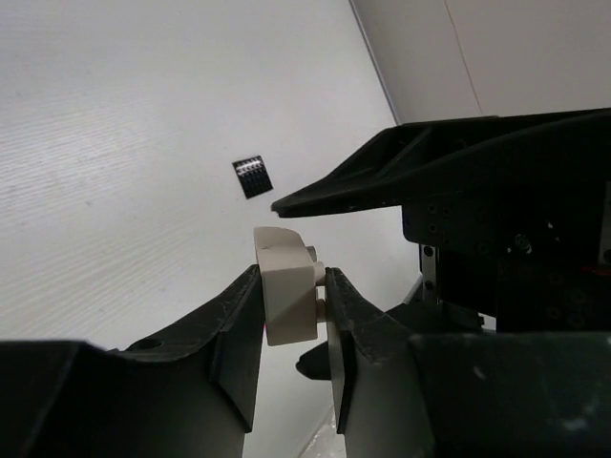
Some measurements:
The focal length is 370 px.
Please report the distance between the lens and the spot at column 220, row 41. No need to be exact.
Roughly 0.47 meters.
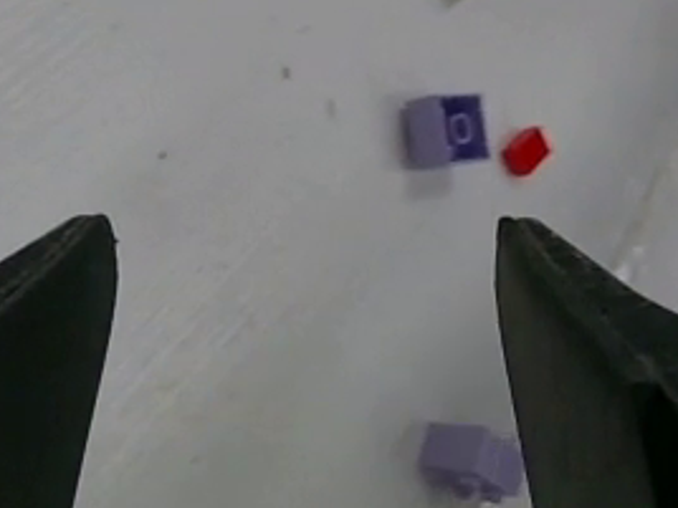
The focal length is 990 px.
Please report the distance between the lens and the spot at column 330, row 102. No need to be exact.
Roughly 0.41 meters.
